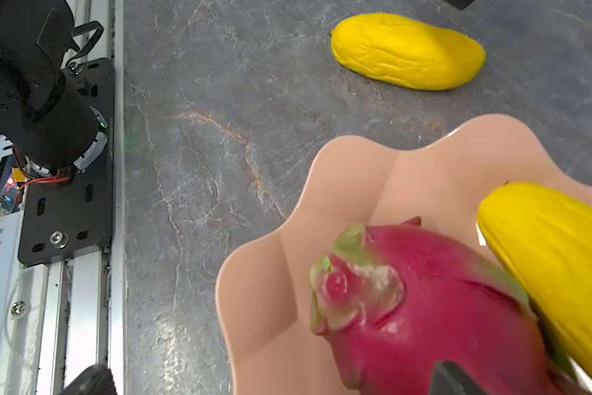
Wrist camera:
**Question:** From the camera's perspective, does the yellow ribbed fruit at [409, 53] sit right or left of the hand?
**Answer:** right

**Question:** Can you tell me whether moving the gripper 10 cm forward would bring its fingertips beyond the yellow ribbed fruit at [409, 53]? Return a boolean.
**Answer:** false

